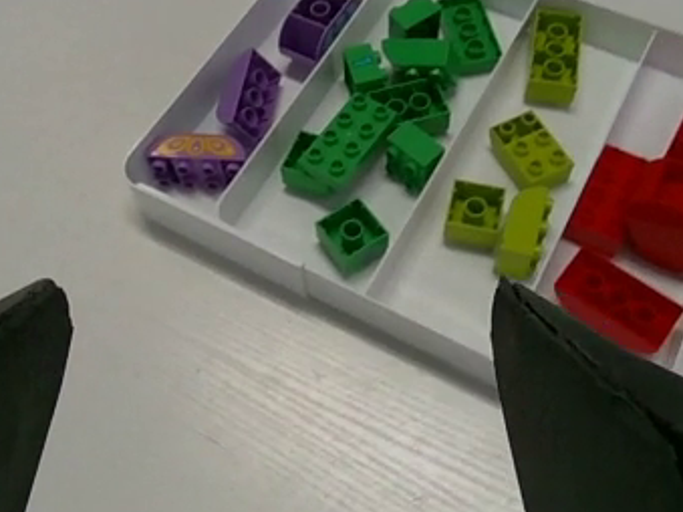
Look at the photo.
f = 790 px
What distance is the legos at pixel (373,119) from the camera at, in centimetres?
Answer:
About 48.9 cm.
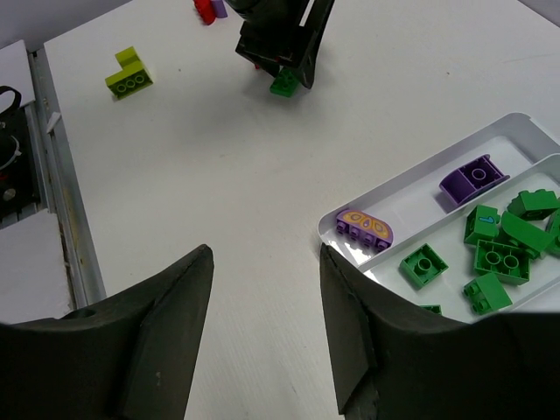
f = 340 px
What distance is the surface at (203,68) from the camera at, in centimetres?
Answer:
About 55.4 cm.
